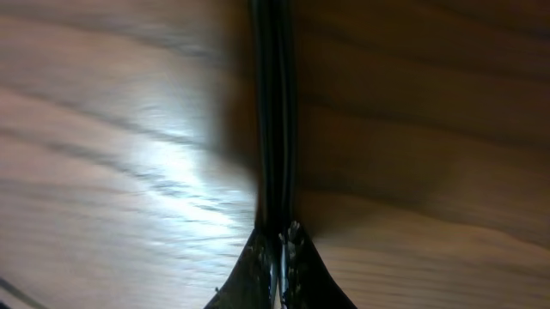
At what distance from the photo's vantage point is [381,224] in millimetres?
96

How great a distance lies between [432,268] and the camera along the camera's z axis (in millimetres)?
106

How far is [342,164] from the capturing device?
85 mm

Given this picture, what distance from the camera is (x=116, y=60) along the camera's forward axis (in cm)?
7.1

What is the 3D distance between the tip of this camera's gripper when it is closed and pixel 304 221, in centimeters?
1.6

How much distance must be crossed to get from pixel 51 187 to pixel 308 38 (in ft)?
0.301

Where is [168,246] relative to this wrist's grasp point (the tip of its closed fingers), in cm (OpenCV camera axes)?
(-3.8, -0.1, 0.6)

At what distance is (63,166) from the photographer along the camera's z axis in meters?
0.085

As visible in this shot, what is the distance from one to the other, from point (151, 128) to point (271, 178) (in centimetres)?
3.8

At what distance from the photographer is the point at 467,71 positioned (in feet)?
0.238

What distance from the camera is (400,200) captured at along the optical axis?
0.091 m

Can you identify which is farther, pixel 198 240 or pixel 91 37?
pixel 198 240

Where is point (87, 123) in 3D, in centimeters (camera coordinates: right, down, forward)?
(-5.3, -0.9, 7.9)

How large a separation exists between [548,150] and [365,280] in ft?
0.241

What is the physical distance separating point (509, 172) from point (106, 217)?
132mm

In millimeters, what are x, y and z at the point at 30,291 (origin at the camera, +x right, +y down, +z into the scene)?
(-97, 56, 112)

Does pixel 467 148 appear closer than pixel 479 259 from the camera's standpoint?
Yes

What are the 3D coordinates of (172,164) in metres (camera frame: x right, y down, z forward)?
(-0.031, 0.003, 0.085)

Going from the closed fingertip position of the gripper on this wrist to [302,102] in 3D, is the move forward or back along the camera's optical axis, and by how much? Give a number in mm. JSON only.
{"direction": "back", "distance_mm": 19}

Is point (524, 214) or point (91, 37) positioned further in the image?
point (524, 214)

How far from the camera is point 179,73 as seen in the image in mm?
73

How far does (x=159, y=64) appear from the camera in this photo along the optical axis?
72 millimetres

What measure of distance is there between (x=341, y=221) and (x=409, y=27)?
0.202ft

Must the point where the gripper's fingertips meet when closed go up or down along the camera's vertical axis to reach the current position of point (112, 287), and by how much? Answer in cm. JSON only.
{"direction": "down", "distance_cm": 1.9}
